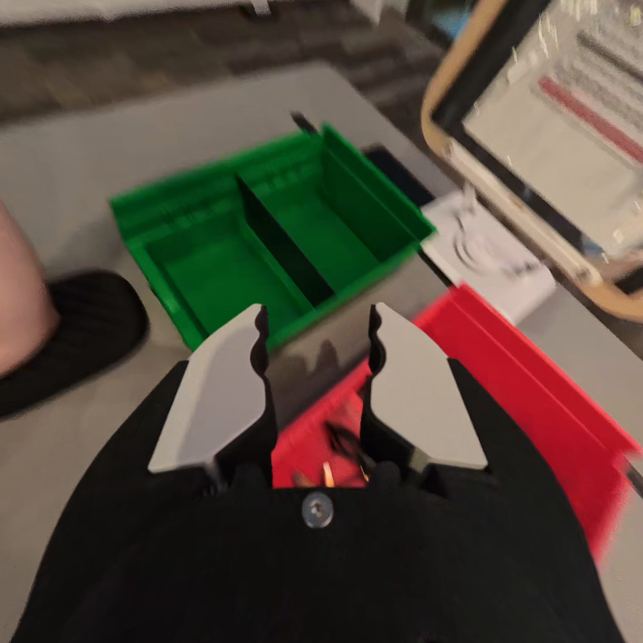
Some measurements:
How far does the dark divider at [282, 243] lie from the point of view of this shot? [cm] The camera is 33.4 cm from the dark divider at [282, 243].
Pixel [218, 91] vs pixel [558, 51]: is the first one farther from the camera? yes
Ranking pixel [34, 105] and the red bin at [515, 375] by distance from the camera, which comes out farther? pixel [34, 105]
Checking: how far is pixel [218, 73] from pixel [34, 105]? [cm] Somewhere around 102.4 cm.
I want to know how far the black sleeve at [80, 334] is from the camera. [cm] Roughly 29.3 cm.
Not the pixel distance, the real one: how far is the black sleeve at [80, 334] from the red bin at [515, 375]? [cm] I get 47.6 cm.
